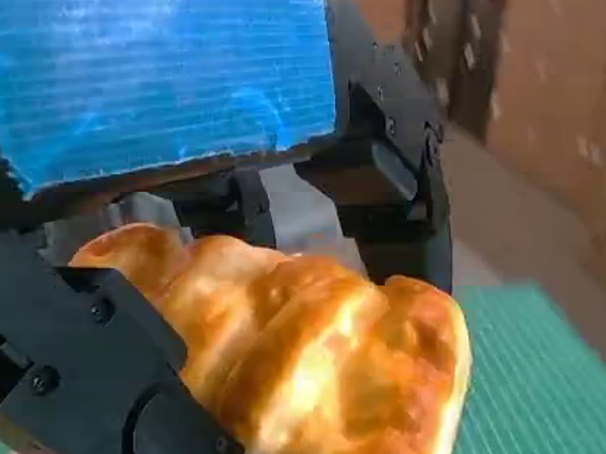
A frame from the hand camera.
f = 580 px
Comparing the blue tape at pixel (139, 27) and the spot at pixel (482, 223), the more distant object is the spot at pixel (482, 223).
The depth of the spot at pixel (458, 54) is 241 cm.
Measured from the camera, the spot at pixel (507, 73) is 214 cm away.
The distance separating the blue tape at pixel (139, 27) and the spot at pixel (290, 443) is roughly 9 cm.
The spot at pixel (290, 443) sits 12 cm from the camera.
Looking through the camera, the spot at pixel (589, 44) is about 175 cm away.
